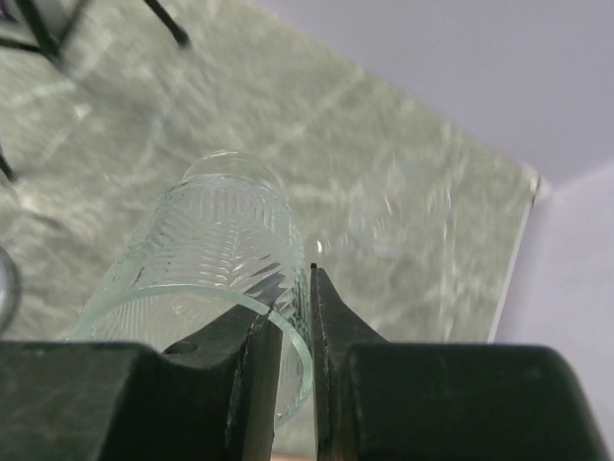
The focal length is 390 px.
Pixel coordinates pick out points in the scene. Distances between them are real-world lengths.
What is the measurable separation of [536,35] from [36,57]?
1.982 ft

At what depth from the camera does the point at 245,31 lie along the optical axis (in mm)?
563

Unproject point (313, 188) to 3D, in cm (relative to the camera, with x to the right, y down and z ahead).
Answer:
(0.9, -5.7, 52.3)

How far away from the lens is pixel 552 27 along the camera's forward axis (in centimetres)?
43.3

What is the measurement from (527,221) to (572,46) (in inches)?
10.38

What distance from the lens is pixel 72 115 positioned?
46.8 cm

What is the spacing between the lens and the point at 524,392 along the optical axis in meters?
0.031

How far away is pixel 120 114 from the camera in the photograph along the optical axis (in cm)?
48.3

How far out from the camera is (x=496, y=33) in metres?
0.466

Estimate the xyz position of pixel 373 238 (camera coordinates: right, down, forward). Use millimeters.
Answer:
(89, 11, 524)

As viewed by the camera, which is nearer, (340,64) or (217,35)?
(217,35)

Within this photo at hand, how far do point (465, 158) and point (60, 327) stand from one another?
58.2 centimetres

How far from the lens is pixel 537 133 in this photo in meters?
0.558

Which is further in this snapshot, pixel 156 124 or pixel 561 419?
pixel 156 124

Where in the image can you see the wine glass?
[219, 252]

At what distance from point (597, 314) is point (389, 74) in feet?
1.387

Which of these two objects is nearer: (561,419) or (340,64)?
(561,419)

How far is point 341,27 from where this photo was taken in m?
0.557
